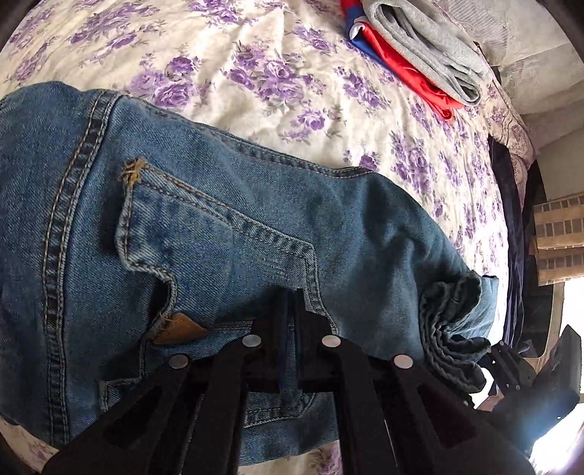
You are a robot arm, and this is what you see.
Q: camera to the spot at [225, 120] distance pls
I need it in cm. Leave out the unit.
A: 11.8
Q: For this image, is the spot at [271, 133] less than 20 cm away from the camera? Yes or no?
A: Yes.
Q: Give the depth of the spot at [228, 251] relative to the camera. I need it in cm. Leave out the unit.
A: 9.3
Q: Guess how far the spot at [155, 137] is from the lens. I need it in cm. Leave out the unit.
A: 7.4
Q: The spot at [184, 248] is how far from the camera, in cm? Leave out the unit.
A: 8.0
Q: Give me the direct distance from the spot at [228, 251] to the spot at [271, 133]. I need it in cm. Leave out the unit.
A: 8.2
